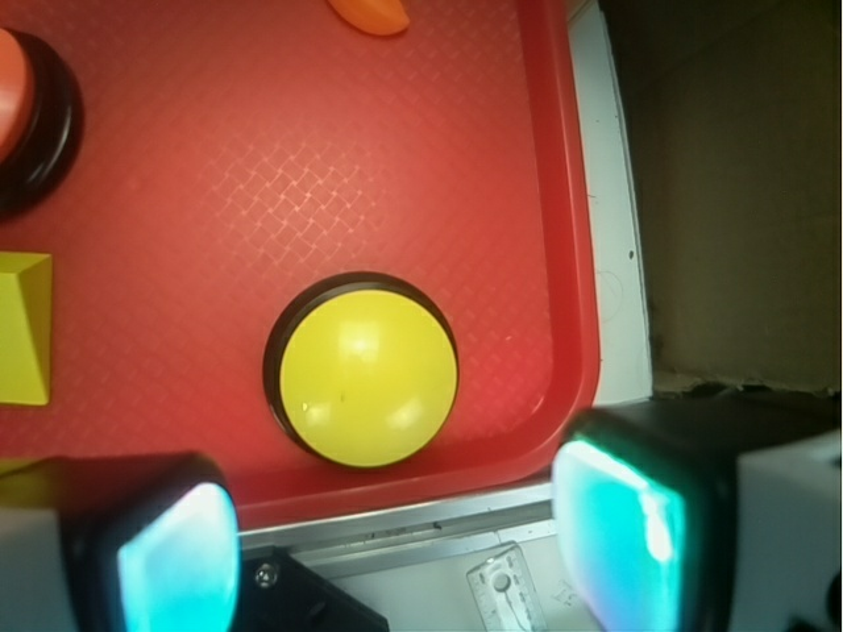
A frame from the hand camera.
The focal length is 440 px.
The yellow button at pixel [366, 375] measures 3.0 inches across.
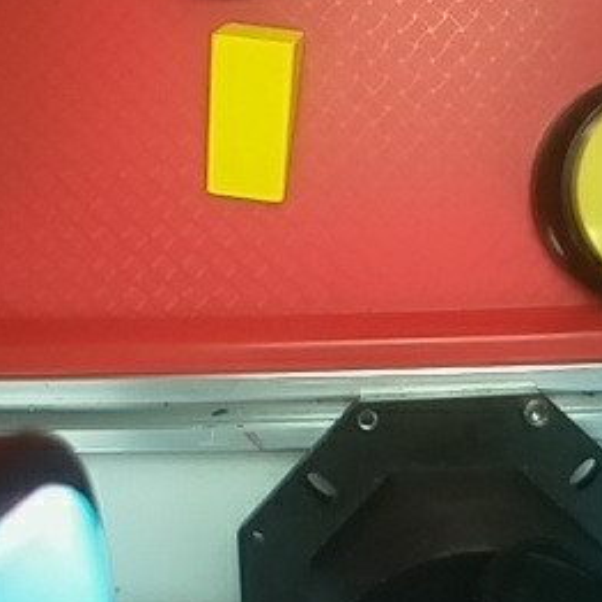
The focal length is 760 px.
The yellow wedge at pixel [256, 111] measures 1.2 inches across.
